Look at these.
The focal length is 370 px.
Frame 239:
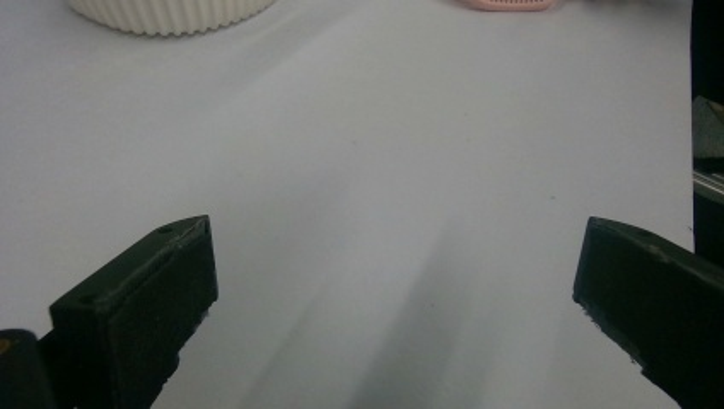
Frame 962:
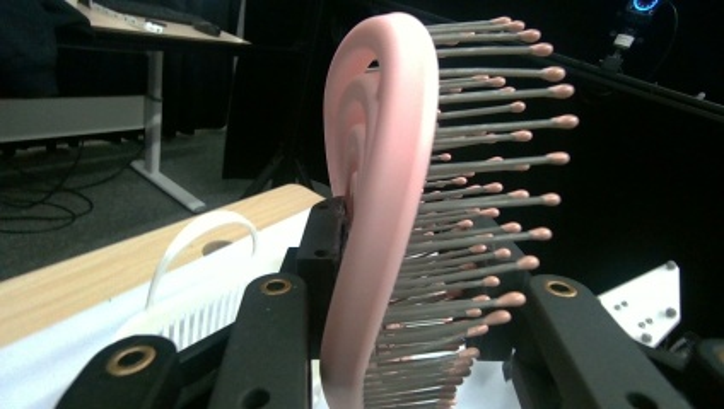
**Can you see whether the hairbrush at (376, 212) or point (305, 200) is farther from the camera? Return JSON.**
{"value": "point (305, 200)"}

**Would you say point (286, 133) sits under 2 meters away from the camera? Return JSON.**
{"value": true}

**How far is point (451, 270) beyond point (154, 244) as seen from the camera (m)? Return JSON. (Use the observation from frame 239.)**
{"value_m": 0.082}

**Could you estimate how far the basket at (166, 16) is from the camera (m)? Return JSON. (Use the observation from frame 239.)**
{"value_m": 0.206}

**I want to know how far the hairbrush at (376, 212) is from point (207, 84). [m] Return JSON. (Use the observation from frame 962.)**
{"value_m": 2.313}

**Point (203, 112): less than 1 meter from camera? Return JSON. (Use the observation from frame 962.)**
{"value": false}

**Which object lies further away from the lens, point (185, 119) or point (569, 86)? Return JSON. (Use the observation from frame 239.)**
{"value": "point (569, 86)"}

